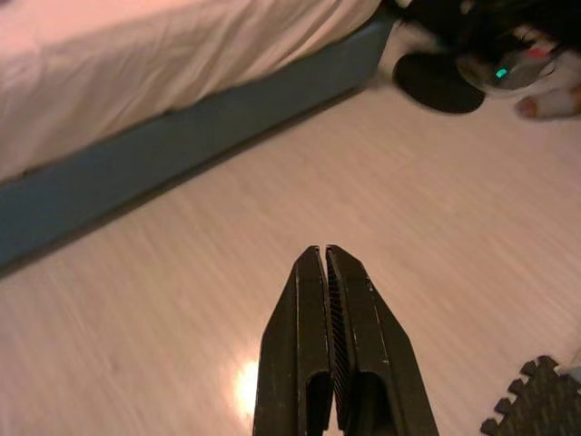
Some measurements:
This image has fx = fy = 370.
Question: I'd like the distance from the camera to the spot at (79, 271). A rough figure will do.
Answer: 84 cm.

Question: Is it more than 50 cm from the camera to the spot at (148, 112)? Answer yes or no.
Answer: Yes.

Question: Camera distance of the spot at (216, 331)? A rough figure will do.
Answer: 78 cm.

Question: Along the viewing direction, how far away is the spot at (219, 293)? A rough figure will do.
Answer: 83 cm.

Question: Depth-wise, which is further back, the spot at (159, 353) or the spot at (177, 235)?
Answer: The spot at (177, 235).

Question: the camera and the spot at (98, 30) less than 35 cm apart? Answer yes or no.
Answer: No.

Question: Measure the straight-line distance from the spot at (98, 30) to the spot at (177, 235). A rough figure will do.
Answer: 46 cm.

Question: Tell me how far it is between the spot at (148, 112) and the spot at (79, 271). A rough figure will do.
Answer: 41 cm.

